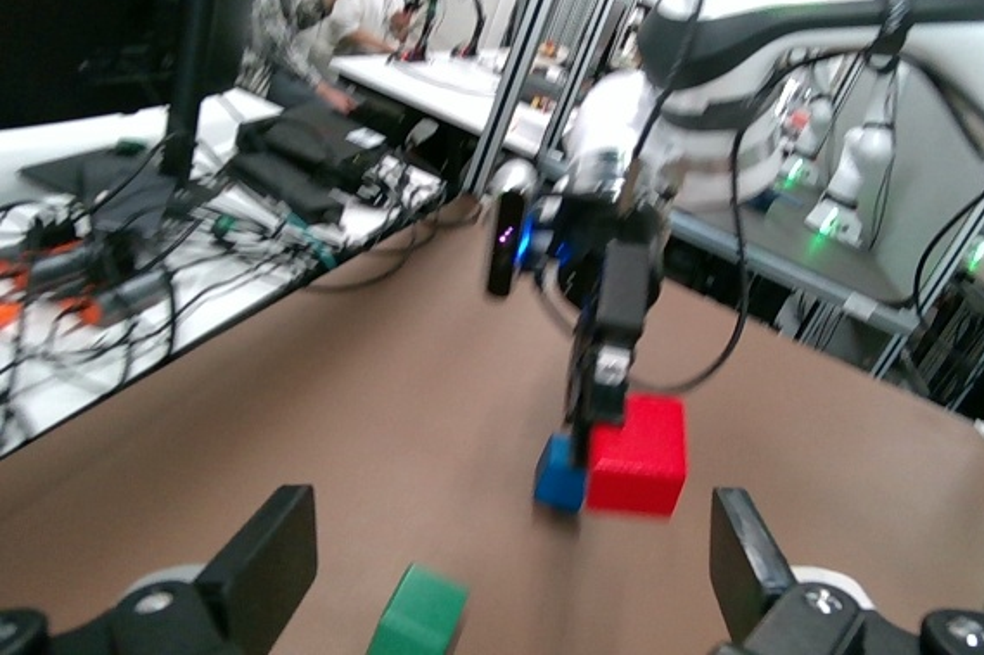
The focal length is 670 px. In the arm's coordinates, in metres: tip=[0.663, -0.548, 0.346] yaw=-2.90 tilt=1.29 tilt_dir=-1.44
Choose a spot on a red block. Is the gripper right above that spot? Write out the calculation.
Red block: at (640, 457)
Where the gripper would land: below the picture
Gap right in the picture ≈ 0.125 m
Gap up in the picture ≈ 0.232 m
Picture right, in the arm's axes = (cos(yaw), sin(yaw)) = (cos(-2.90), sin(-2.90)) = (-0.971, -0.239)
Picture up, in the arm's axes = (-sin(yaw), cos(yaw)) = (0.239, -0.971)
Move = gap right * picture right + gap up * picture up = 0.125 * (-0.971, -0.239) + 0.232 * (0.239, -0.971) = (-0.066, -0.255) m
Goal = tip + move = (0.663, -0.548) + (-0.066, -0.255) = (0.597, -0.803) m
Distance to move = sqrt((-0.066)^2 + (-0.255)^2) = 0.263 m
Lined up (within 0.02 m)? 0.263 >= 0.02, so no
